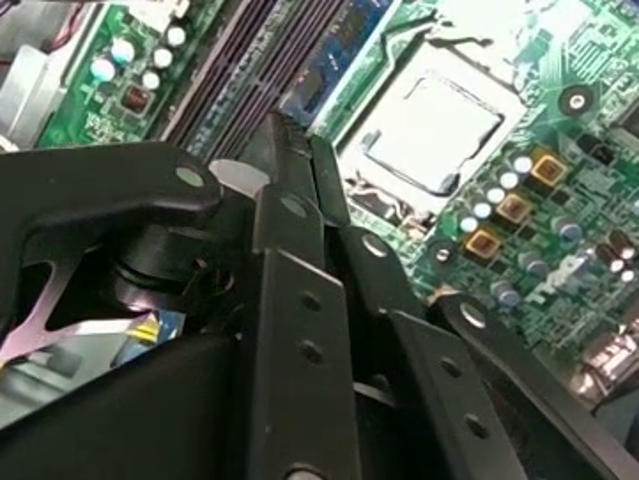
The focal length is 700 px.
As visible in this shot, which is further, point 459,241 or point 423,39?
point 459,241

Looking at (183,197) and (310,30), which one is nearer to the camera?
(183,197)

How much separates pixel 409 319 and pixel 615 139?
0.620 feet

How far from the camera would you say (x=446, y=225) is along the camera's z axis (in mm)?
278

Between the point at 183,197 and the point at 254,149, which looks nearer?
the point at 183,197

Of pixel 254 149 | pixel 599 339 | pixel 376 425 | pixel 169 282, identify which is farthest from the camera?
pixel 599 339

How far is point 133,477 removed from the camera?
0.219ft

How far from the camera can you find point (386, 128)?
25.1 centimetres

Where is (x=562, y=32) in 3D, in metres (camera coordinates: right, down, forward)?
(0.081, -0.070, 0.243)

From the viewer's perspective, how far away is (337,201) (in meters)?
0.15

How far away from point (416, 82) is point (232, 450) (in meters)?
0.19

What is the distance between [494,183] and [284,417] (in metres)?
0.21

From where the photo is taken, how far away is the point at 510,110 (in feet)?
0.82

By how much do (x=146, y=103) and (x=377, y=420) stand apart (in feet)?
0.57

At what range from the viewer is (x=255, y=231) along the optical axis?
112 millimetres

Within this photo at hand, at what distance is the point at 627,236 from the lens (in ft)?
0.94

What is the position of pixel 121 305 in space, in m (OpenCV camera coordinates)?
(-0.032, 0.011, 0.111)

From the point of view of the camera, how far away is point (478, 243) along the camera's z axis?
10.96 inches

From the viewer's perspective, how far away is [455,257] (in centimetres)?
28.7

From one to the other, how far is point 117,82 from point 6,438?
194mm

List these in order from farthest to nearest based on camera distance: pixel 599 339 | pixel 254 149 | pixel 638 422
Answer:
pixel 599 339 → pixel 638 422 → pixel 254 149

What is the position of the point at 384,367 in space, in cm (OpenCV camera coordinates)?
(0.9, 1.8, 10.3)
